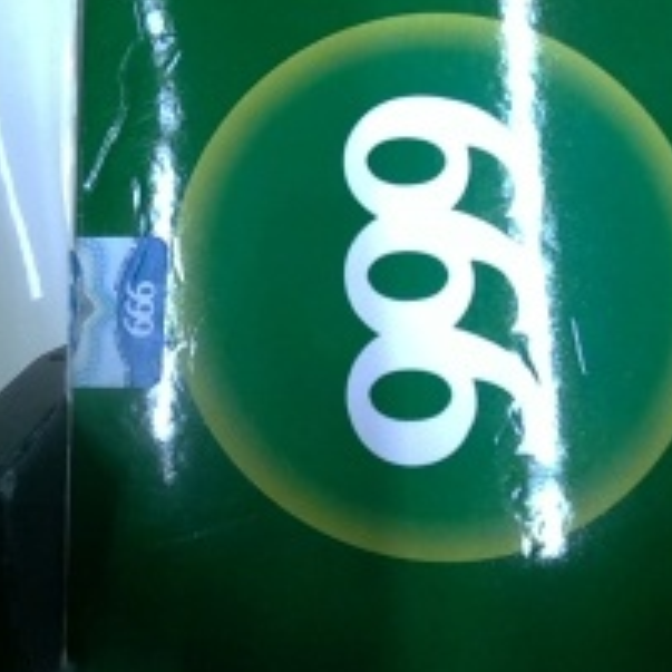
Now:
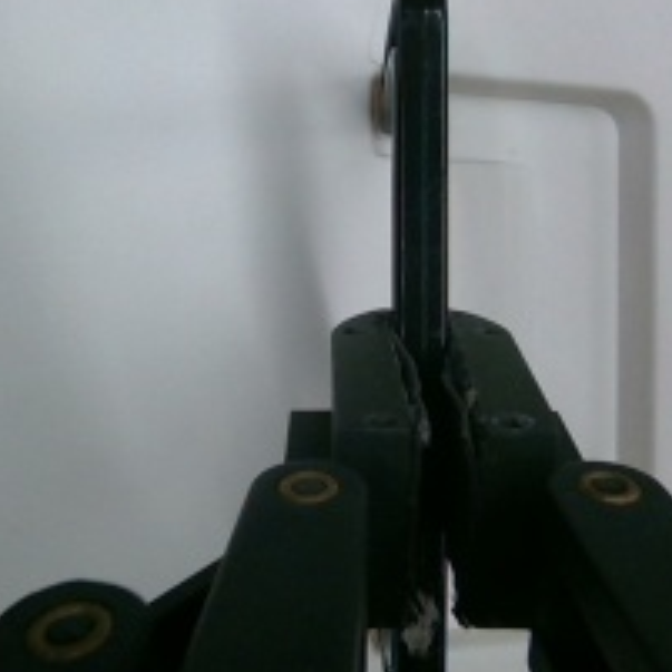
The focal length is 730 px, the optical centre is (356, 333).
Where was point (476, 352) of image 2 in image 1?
moved
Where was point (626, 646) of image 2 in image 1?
on the gripper
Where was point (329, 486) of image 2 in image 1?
on the gripper
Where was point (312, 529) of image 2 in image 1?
on the gripper
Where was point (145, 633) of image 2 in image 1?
on the gripper
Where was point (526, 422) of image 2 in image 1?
on the gripper
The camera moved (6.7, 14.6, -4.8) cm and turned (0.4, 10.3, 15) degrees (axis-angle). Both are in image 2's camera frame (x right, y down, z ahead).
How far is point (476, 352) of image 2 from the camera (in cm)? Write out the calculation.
Match in image 1: it moved, so can't triangulate
Depth by eye ≈ 9.1 cm
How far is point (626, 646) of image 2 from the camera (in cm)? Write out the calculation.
Match in image 1: it moves with the camera, so can't triangulate
Depth by eye ≈ 5.5 cm
